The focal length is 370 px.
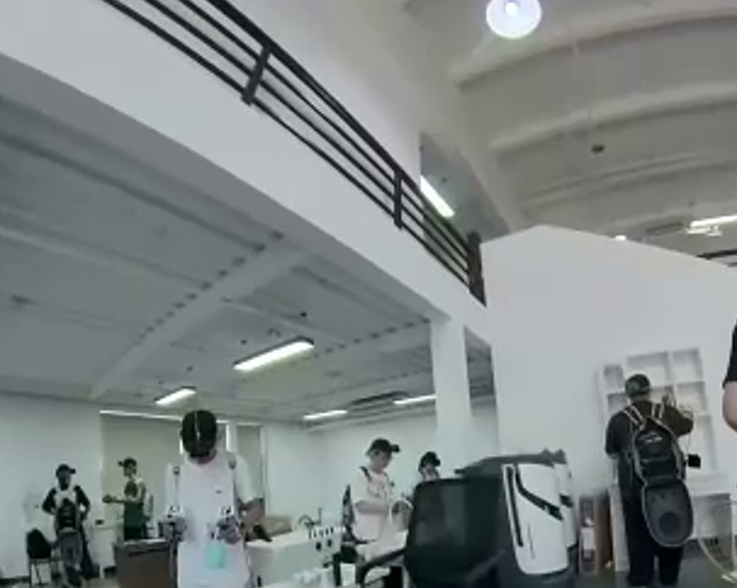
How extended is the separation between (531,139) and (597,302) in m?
4.075

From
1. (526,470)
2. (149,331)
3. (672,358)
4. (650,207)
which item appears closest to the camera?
(526,470)

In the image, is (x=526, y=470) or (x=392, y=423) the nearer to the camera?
(x=526, y=470)

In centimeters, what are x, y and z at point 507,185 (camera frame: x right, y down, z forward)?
(261.4, -226.1, 719.5)

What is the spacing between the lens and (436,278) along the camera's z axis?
3.501 m

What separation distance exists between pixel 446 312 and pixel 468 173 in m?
3.010

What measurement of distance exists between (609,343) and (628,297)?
56.1cm

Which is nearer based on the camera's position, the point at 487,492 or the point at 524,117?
the point at 487,492

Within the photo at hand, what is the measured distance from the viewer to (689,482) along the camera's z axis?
81.21 inches

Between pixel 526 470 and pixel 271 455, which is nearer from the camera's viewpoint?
pixel 526 470

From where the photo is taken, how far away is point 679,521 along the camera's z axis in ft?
4.802

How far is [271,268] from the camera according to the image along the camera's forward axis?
2.843 metres

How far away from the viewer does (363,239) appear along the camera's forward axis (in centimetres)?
267.2

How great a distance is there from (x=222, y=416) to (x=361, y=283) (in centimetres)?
560.3

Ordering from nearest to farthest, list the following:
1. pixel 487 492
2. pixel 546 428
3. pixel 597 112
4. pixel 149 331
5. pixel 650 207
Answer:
1. pixel 487 492
2. pixel 546 428
3. pixel 149 331
4. pixel 597 112
5. pixel 650 207

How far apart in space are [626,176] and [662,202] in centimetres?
139.7

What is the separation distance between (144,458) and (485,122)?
8441 millimetres

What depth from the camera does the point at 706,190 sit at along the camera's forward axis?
6.150 meters

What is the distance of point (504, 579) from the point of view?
179.1cm

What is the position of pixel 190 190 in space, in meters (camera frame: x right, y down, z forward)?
(-1.089, -0.663, 2.368)

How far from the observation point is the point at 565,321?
362.8 centimetres

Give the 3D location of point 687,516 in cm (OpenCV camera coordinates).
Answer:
(202.2, 132.1, 146.1)

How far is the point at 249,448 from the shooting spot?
7.566 m
